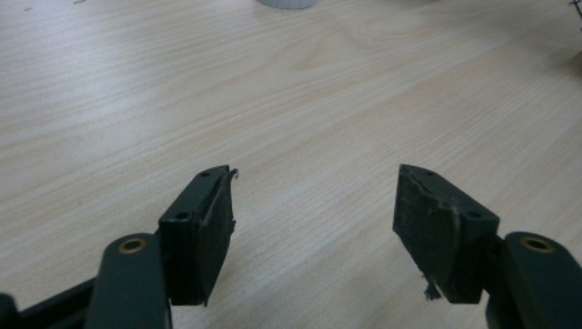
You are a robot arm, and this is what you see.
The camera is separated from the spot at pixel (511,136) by 7.3 in.
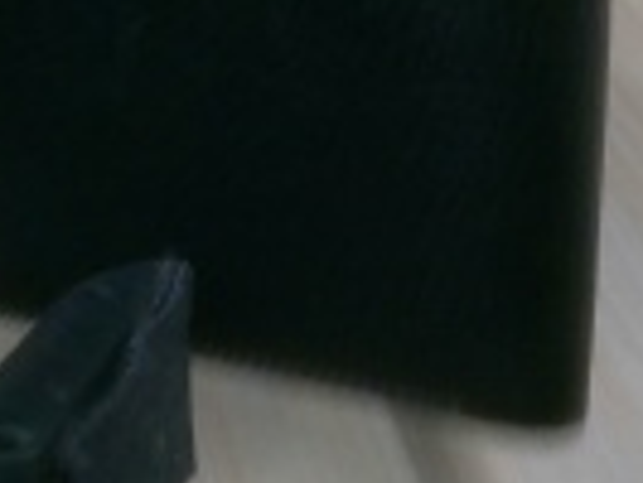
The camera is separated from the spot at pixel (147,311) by 3.5 in.
